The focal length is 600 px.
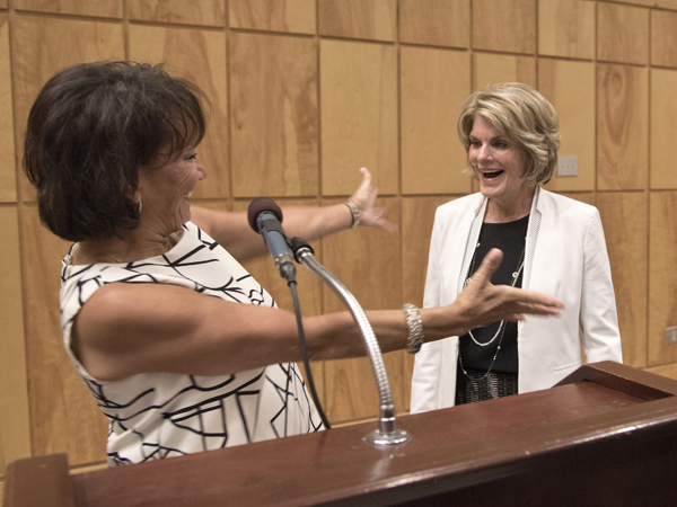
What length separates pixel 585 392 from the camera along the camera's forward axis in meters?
1.14

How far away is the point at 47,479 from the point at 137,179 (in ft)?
1.82

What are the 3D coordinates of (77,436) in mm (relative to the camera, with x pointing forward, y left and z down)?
(3061, 1338, 939)

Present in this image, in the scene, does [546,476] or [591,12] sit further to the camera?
[591,12]

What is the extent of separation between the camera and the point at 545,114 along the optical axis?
7.02ft

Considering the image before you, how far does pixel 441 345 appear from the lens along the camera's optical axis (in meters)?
2.12

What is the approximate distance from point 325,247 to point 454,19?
1675mm

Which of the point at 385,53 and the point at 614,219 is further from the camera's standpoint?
the point at 614,219

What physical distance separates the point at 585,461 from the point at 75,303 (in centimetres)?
85

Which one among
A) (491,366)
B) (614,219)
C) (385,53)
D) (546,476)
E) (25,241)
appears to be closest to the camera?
(546,476)

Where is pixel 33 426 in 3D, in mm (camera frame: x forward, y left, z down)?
(2982, 1524, 865)

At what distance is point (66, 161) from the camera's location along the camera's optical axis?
1.06m

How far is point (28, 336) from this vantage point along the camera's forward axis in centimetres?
295

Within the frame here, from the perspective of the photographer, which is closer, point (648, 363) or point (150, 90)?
point (150, 90)

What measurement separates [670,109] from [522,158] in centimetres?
317

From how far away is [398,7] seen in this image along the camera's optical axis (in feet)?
11.9

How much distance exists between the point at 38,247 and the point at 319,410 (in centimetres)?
245

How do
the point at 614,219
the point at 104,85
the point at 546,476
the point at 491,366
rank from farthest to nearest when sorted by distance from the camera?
the point at 614,219 → the point at 491,366 → the point at 104,85 → the point at 546,476

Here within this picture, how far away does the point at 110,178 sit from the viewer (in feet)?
3.51

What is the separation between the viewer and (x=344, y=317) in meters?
1.10

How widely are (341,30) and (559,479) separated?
10.2 ft

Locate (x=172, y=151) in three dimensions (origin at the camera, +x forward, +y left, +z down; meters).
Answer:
(1.14, 0.32, -0.19)

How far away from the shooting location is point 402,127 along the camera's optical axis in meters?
3.71
